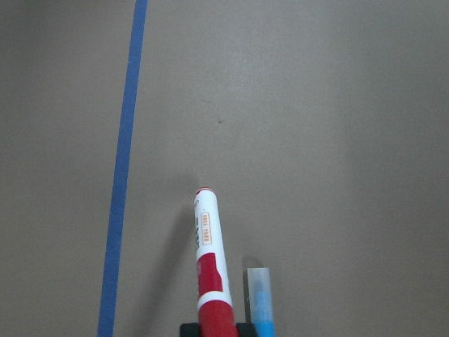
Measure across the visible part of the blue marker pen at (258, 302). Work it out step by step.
True size ≈ 1.5 cm
Opposite edges: (249, 303), (271, 301)
Apparent size = √((271 − 249)² + (303 − 301)²) = 22 px
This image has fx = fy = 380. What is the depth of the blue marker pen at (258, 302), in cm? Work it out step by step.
Distance from the camera = focal length × true size ÷ apparent size = 380 × 1.5 ÷ 22 = 25.9 cm
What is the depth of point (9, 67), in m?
0.290
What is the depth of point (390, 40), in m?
0.363
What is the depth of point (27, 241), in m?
0.254
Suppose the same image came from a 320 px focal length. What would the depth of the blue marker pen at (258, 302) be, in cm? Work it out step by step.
Distance from the camera = focal length × true size ÷ apparent size = 320 × 1.5 ÷ 22 = 21.8 cm
